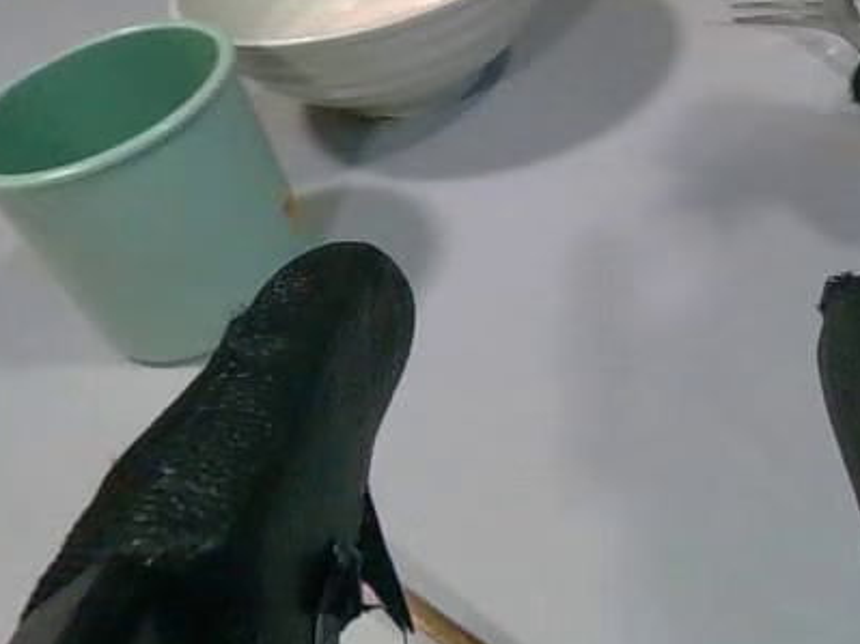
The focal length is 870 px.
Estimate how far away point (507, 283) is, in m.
0.28
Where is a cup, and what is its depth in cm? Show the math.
Position in the image: (126, 158)
Opposite edges: (52, 268), (246, 97)
Size in pixels = sqrt((246 - 52)**2 + (268 - 97)**2) = 259 px
Real size ~ 7.0 cm
Distance = focal length * real size / size in pixels = 870 * 7.0 / 259 = 23.5 cm
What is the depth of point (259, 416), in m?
0.07
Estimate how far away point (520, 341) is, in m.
0.26
